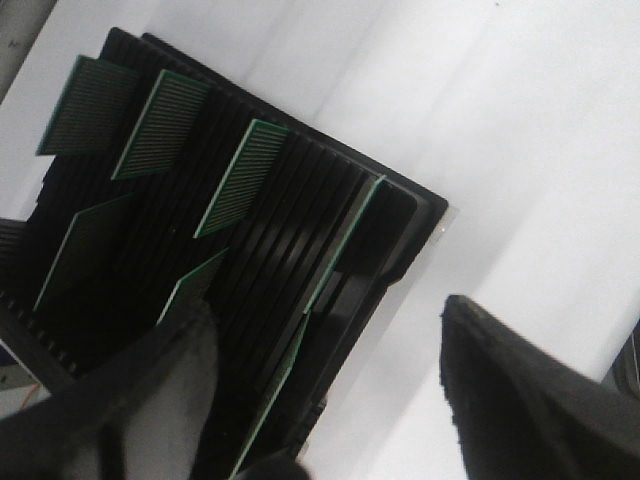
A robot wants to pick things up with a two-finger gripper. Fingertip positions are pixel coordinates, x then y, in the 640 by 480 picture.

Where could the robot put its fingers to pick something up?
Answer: [[169, 245], [238, 326]]

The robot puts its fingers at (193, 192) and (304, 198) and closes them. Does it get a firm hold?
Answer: Yes

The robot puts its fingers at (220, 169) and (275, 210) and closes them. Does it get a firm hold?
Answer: Yes

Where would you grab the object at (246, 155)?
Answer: [[223, 256], [282, 106]]

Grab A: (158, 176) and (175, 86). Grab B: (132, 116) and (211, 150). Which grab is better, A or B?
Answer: B

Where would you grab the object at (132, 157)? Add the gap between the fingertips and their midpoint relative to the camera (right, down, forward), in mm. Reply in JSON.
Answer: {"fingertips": [[147, 198], [186, 62]], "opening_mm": 77, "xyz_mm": [-85, -48, 273]}

